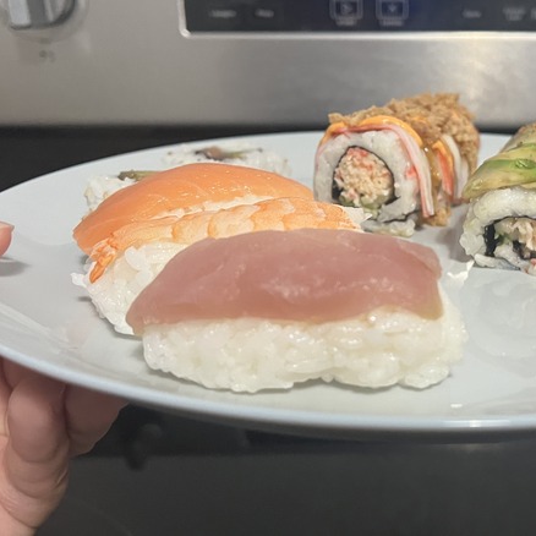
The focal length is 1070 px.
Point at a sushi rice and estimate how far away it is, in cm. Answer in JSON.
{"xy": [310, 351], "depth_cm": 21.2}
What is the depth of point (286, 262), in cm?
21.7
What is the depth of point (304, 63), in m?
0.333
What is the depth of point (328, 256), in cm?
21.9
